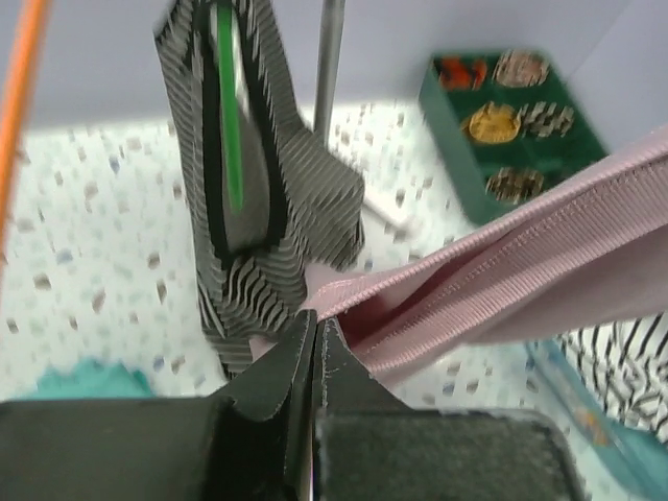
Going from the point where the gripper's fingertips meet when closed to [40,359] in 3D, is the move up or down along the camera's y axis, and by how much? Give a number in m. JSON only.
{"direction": "down", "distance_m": 0.097}

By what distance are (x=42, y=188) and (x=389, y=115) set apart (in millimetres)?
545

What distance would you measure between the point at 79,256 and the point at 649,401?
2.434 feet

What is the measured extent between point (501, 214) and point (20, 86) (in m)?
0.538

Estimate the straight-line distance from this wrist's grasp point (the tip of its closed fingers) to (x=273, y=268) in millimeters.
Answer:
181

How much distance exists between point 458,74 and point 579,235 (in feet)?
2.110

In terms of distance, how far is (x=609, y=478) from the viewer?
0.490 m

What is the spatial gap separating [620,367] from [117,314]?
651 millimetres

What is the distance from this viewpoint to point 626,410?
1.653ft

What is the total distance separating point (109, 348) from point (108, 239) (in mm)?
148

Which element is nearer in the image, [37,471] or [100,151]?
[37,471]

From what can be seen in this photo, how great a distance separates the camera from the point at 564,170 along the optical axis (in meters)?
0.624

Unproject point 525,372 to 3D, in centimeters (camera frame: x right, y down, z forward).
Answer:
(24.5, 15.7, 53.6)

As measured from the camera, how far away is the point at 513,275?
0.157 m

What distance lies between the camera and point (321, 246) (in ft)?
1.781

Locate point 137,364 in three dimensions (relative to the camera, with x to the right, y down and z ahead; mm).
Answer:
(-239, 130, 474)

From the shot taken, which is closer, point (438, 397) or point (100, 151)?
point (438, 397)

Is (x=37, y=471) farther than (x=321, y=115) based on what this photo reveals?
No

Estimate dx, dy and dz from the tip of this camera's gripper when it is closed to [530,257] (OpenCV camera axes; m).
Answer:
(0.081, -0.023, 0.008)

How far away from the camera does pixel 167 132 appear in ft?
2.071

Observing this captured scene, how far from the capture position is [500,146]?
632mm

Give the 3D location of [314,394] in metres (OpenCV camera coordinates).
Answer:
(-0.005, 0.028, 0.082)

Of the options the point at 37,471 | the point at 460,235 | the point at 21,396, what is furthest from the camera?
the point at 460,235

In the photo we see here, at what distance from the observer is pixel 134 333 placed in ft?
1.603

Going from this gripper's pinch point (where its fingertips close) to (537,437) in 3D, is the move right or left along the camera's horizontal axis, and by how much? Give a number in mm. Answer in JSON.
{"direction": "right", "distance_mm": 24}

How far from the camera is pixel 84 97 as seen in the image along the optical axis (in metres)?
0.593

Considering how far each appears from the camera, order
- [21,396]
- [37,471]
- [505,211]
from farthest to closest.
[505,211] > [21,396] > [37,471]
